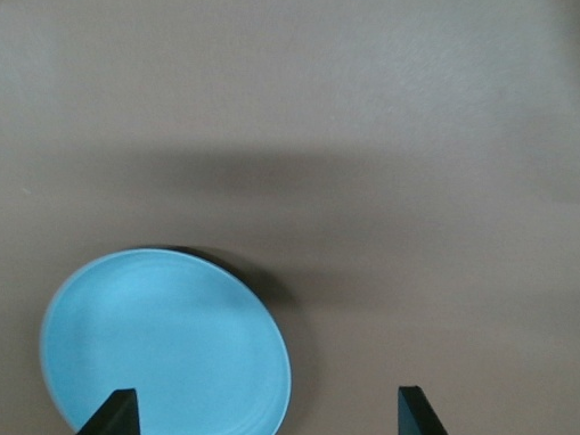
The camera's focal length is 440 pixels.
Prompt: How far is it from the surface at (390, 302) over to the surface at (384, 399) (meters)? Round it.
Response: That's roughly 0.08 meters.

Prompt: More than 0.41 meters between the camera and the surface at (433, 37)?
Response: No

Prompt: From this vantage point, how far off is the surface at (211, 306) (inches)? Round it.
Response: Around 13 inches.

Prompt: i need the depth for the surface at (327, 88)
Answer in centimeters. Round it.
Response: The depth is 30 centimeters.

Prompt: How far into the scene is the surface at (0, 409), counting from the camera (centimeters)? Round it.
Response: Approximately 40 centimeters.

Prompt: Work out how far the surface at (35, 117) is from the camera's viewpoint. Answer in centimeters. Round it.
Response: I'd say 33 centimeters.

